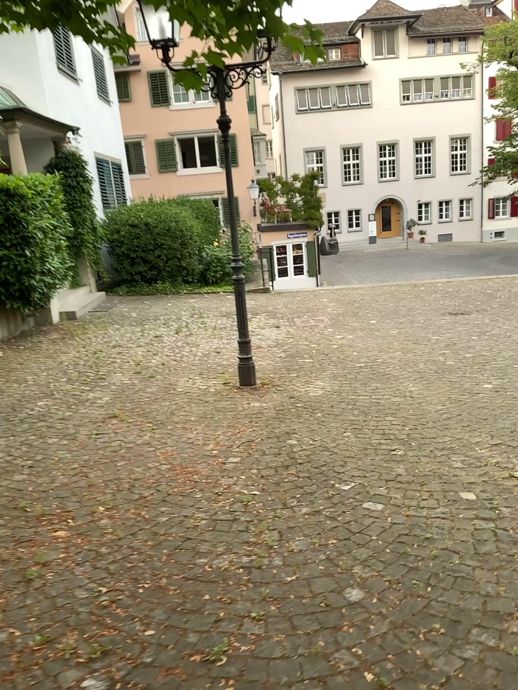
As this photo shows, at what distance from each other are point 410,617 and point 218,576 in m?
0.84

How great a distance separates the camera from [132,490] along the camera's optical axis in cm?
354

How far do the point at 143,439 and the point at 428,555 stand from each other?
97.0 inches

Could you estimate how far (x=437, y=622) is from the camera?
2188mm

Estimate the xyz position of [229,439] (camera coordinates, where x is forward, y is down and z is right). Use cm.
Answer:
(432, 72, -23)

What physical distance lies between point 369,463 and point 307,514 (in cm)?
79

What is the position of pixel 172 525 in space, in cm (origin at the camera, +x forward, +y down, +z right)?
(307, 98, -47)

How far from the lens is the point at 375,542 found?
9.10 ft

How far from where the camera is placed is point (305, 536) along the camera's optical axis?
2.87 m

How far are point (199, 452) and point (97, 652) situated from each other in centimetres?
198

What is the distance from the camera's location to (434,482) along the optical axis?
3.38 meters

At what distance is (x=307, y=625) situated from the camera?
222 cm

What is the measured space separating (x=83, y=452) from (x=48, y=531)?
114 centimetres

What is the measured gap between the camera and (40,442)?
4504mm

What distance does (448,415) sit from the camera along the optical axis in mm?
4566

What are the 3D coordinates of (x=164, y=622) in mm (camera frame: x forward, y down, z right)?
(2295, 1117, -381)

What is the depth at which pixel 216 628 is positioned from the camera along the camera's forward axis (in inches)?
88.3
